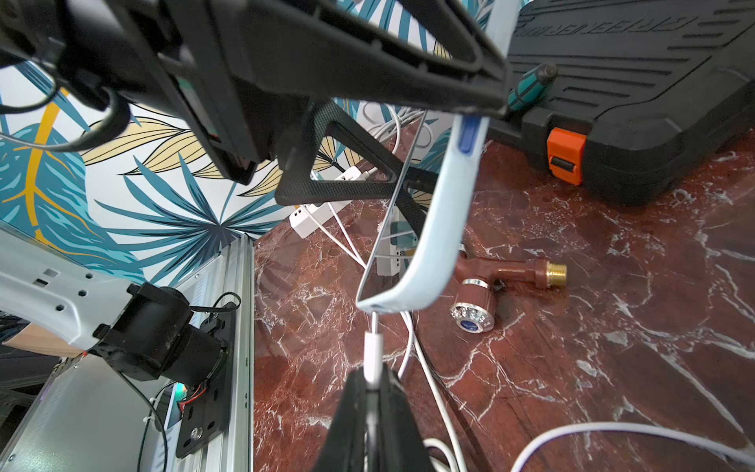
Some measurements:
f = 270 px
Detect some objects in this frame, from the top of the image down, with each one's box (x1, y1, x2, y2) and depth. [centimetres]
- teal screwdriver: [503, 63, 558, 120], 27.5 cm
- brown faucet valve: [451, 252, 567, 333], 22.8 cm

